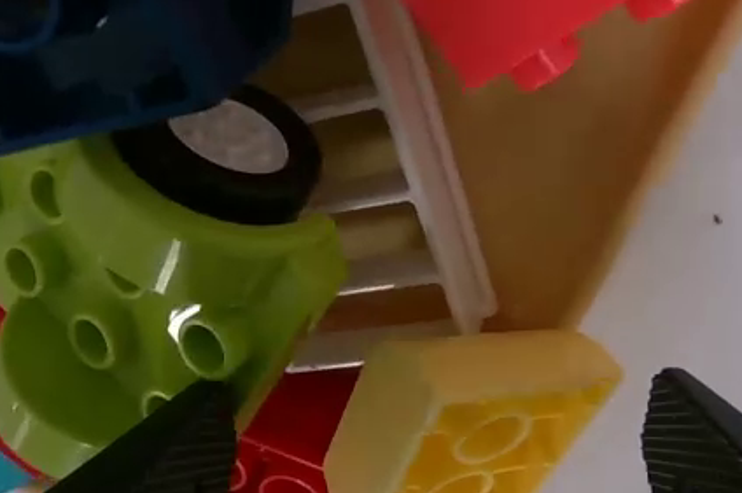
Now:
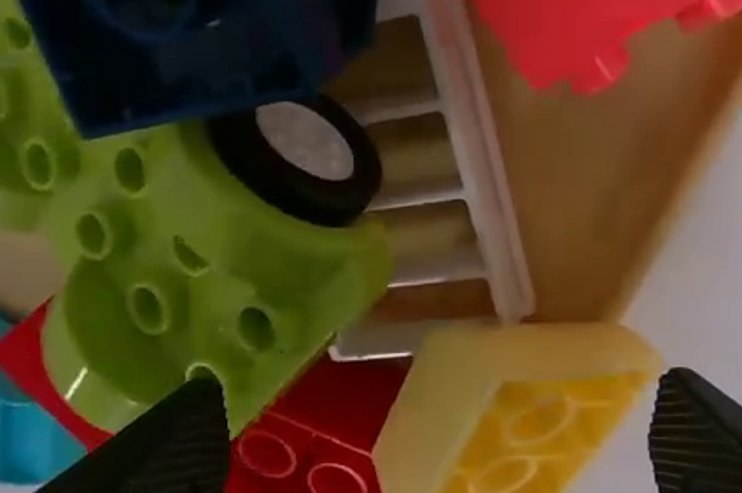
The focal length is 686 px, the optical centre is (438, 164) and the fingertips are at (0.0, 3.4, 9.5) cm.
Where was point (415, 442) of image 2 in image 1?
[359, 461]
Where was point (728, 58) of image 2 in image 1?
[688, 43]
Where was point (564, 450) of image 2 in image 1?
[523, 463]
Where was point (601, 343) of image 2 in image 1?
[556, 353]
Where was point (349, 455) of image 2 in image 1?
[299, 468]
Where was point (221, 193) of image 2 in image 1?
[140, 207]
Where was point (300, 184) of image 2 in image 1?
[227, 184]
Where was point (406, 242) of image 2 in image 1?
[353, 243]
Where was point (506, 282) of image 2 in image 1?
[462, 283]
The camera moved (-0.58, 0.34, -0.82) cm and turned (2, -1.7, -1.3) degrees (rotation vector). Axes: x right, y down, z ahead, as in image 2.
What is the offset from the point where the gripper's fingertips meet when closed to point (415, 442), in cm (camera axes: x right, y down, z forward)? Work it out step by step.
Same point in image 1: (359, 461)
Lens distortion: small
Without the rotation = (359, 461) rotated by (-2, 1.7, 1.3) degrees = (371, 487)
Shift in y = 487 - 442 = 45 px
Pixels from centre = 487 - 164 = 323 px
Depth = (focal length * move down - pixels from centre * move ahead) / shift = (686 * 0.34 - 323 * (-0.82)) / 45 = (233.24 - (-264.86)) / 45 = 498.1 / 45 = 11.1 cm
Right of the camera = (x - centre x) * depth / focal length = (415 - 438) * 11.1 / 686 = -0.4 cm
Down from the camera = (y - centre y) * depth / focal length = (442 - 164) * 11.1 / 686 = 4.5 cm
Offset = (right, down, depth) - fingertips = (-0.4, 4.5, 11.1) - (0.0, 3.4, 9.5) = (-0.4, 1.1, 1.6) cm
Is that point where the fingertips would close? maybe
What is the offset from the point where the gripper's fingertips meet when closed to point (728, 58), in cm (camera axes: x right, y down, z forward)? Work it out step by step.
Same point in image 1: (688, 43)
Lens distortion: small
Without the rotation = (688, 43) rotated by (-2, 1.7, 1.3) degrees = (712, 72)
Shift in x = 712 - 728 = -16 px
Pixels from centre = 712 - 438 = 274 px
Depth = (focal length * move right - pixels from centre * move ahead) / shift = (686 * (-0.58) - 274 * (-0.82)) / (-16) = (-397.88 - (-224.68)) / (-16) = -173.2 / (-16) = 10.8 cm
Right of the camera = (x - centre x) * depth / focal length = (728 - 438) * 10.8 / 686 = 4.6 cm
Down from the camera = (y - centre y) * depth / focal length = (58 - 164) * 10.8 / 686 = -1.7 cm
Offset = (right, down, depth) - fingertips = (4.6, -1.7, 10.8) - (0.0, 3.4, 9.5) = (4.6, -5.1, 1.3) cm
Is that point where the fingertips would close? no
